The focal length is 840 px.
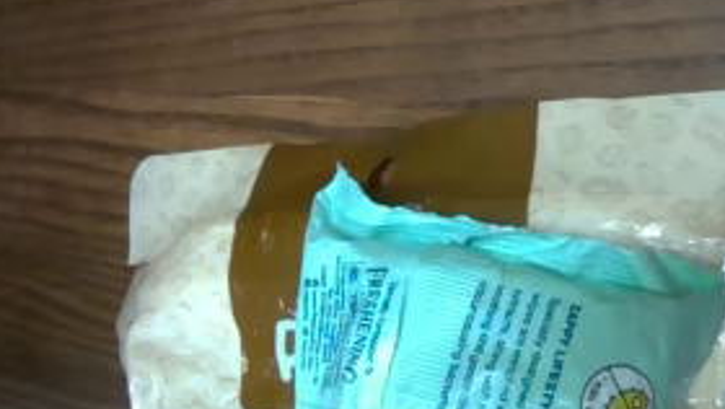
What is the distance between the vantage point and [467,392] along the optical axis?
124 mm

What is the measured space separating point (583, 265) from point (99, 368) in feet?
0.489

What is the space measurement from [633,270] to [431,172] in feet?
0.168

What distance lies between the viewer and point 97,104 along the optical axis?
238mm

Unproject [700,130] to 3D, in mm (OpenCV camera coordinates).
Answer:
(61, -14, 146)

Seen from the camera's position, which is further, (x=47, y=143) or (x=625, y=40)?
(x=47, y=143)

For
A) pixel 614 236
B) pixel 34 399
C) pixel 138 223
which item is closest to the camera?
pixel 614 236

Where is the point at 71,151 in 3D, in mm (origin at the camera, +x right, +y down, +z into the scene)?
(-75, -13, 243)

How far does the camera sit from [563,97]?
0.164 metres

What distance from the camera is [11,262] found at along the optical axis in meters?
0.255

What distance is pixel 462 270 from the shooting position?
0.135 metres

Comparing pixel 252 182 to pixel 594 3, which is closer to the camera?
pixel 594 3

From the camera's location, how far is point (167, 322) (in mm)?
199

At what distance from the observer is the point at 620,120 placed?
15.4 centimetres

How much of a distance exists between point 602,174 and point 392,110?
0.053 metres

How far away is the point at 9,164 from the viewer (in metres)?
0.257

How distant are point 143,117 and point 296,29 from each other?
0.051 metres

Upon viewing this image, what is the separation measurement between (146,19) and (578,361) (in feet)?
0.505

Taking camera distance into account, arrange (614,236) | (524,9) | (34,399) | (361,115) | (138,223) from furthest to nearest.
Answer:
(34,399) → (138,223) → (361,115) → (524,9) → (614,236)

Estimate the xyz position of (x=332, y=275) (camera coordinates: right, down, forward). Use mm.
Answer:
(-5, 13, 150)

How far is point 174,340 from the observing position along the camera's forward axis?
0.197 m

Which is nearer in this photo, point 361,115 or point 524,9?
point 524,9

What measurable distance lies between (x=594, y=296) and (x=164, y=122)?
0.439 ft
